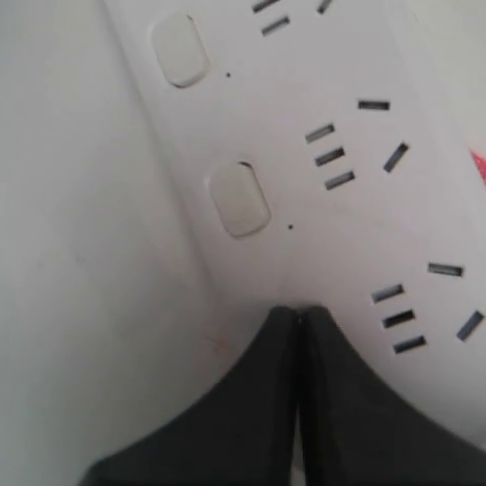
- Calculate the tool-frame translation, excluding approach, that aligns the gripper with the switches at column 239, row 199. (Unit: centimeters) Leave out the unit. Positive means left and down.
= (1.6, -3.3)
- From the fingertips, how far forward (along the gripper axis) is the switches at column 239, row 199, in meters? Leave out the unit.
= 0.030
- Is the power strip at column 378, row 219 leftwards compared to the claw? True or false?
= False.
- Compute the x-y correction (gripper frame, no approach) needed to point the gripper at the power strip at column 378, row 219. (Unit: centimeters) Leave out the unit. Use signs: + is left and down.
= (-2.0, -3.0)
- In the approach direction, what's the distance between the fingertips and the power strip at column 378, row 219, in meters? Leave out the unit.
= 0.022
